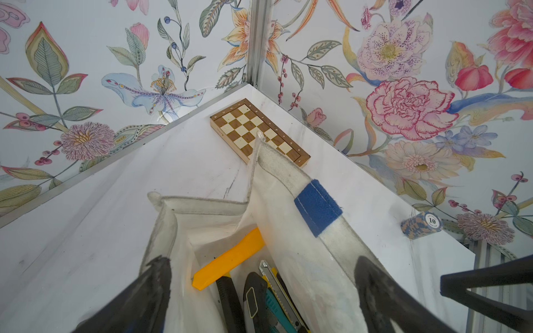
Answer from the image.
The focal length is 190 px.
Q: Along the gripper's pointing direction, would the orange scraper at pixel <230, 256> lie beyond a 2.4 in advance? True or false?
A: True.
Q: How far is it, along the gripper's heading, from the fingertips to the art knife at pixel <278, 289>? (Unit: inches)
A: Approximately 5.1 in.
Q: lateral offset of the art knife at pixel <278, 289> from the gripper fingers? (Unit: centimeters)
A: 2.4 cm right.
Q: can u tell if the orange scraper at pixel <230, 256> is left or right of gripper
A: Left.
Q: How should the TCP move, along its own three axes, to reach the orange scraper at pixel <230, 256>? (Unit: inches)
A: 2.0 in left, then 6.5 in down, then 5.4 in forward.
